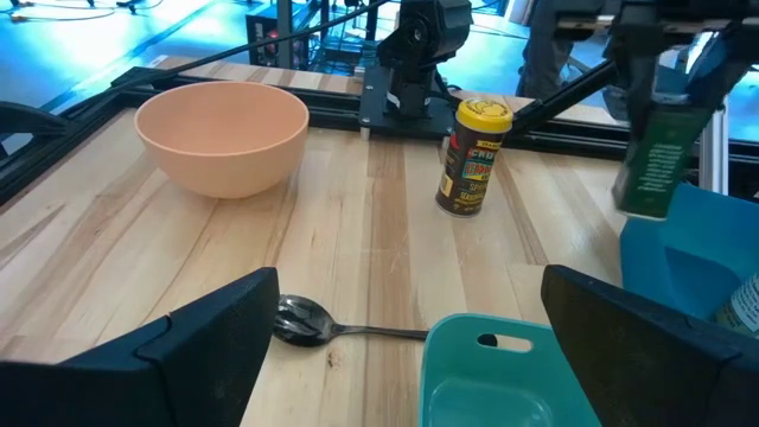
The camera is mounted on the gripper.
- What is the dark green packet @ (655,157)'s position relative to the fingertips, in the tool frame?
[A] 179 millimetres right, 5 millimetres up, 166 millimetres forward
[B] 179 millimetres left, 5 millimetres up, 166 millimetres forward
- A
